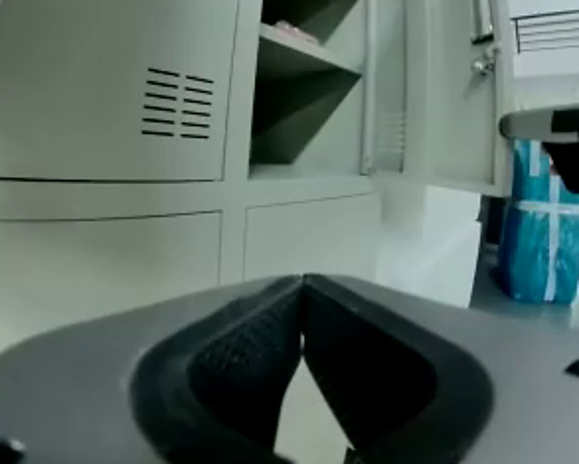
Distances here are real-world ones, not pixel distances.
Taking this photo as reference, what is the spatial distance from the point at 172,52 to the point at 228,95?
0.072 metres

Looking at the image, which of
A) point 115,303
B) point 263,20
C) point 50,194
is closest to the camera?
point 50,194

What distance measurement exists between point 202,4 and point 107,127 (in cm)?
15.1

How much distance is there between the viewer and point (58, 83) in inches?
6.89

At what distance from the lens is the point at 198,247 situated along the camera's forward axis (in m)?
0.303

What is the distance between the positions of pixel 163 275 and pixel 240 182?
0.121m

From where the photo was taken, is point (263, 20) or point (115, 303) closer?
point (115, 303)

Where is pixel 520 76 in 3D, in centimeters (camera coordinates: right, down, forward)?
(448.8, -264.3, 423.8)

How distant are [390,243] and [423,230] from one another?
6.8 centimetres

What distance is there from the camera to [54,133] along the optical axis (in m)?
0.186

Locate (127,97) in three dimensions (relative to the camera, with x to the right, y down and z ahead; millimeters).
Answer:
(-139, -105, 214)

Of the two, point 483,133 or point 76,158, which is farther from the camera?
point 483,133

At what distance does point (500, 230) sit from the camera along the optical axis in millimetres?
1544

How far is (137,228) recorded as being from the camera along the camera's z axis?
0.255 metres

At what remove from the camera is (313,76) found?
580 millimetres

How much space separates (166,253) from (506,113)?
0.359m

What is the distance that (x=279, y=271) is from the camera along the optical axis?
390 mm

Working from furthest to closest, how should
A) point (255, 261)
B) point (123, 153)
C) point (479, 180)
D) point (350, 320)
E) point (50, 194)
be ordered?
point (255, 261), point (479, 180), point (123, 153), point (50, 194), point (350, 320)

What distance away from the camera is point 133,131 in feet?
0.746

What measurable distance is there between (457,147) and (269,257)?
10.14 inches

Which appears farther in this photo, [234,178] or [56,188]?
[234,178]

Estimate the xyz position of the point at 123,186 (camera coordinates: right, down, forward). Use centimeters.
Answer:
(-14.1, -3.2, 23.6)

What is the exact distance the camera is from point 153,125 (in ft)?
0.778
